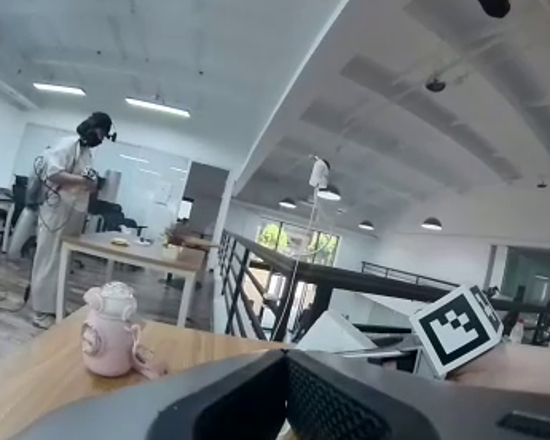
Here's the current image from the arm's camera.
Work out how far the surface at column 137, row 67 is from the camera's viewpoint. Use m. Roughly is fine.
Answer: About 3.9 metres.
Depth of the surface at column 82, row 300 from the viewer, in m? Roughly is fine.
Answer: About 2.1 metres.
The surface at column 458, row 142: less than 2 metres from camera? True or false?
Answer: False.
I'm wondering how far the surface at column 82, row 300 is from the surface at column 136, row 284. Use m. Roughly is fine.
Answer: About 1.2 metres.
